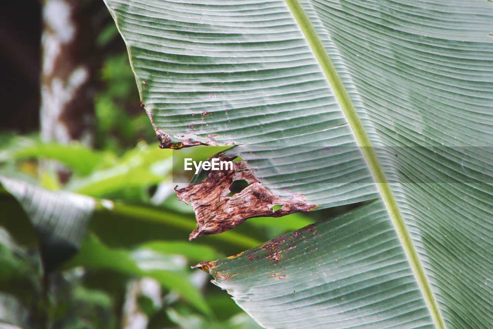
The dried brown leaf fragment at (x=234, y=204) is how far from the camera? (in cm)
67.8cm
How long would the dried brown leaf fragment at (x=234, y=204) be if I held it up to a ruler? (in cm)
17.0cm
